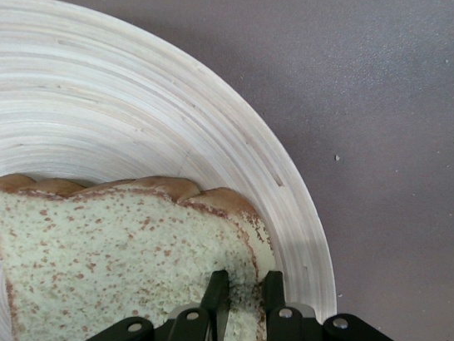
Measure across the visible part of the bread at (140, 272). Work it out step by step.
Physical span ≈ 13.4 cm
Edge pixels: (5, 272), (266, 272)
Apparent span = 266 - 5 = 261 px
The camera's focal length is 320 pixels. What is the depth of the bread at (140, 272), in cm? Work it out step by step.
Distance = focal length * physical span / apparent span = 320 * 13.4 / 261 = 16.4 cm
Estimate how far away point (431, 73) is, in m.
0.178
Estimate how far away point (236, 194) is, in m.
0.164
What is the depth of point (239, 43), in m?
0.174
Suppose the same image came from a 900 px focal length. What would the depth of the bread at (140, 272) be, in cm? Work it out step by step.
Distance = focal length * physical span / apparent span = 900 * 13.4 / 261 = 46.2 cm
